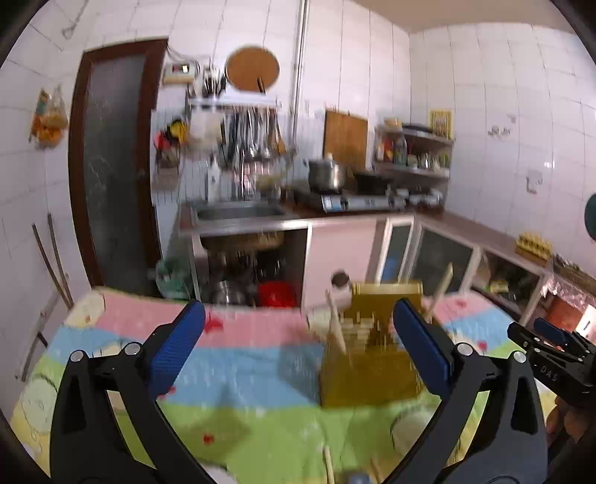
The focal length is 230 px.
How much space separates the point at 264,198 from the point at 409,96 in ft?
6.224

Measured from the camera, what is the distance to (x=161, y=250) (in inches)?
53.91

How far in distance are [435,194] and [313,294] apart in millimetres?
1394

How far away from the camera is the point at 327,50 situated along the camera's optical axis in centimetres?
137.1

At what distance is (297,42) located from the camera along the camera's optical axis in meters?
1.251

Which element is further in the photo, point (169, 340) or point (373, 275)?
point (373, 275)

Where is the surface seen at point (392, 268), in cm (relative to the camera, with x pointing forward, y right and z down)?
(162.1, 71.0, 23.3)

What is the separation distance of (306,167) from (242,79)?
2.575ft

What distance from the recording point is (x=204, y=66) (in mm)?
1057

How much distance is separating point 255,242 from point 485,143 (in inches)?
77.72

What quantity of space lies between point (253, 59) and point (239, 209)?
40.44 inches

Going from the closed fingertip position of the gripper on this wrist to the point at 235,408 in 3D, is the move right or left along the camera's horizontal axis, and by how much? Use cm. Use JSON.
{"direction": "left", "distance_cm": 8.4}

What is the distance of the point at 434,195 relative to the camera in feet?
5.761

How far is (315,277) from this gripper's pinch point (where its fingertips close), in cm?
123.8

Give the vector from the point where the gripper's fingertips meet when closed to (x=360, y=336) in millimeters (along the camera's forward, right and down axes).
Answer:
(165, 89, 105)

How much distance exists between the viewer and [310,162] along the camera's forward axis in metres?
1.342

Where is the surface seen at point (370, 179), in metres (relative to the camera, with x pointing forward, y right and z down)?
(1.481, 0.490, -0.392)

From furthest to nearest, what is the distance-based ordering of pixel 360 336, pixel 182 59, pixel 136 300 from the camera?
pixel 182 59 → pixel 136 300 → pixel 360 336

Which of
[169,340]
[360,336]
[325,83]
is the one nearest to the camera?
[169,340]

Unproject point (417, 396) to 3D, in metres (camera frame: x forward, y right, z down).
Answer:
(0.250, 0.181, 0.240)

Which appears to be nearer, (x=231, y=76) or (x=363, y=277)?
(x=231, y=76)

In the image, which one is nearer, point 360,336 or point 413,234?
point 360,336

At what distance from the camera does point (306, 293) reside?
1.350m

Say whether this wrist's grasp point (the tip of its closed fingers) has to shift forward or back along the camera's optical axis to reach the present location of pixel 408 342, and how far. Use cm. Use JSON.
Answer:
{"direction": "back", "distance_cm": 4.0}

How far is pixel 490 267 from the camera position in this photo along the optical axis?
1.104 metres

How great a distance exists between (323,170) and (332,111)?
0.644m

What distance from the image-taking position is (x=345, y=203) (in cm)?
127.7
